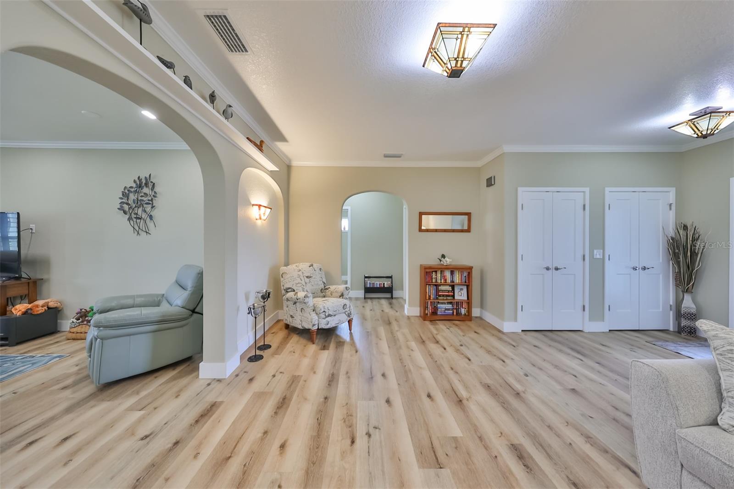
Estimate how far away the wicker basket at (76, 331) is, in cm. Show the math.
Endpoints: (67, 332), (87, 332)
True size ≈ 26.8 cm
Size in the image = 87 − 67 = 20 px
Focal length ≈ 260 px
Depth = focal length × true size ÷ size in the image = 260 × 26.8 ÷ 20 = 348.4 cm
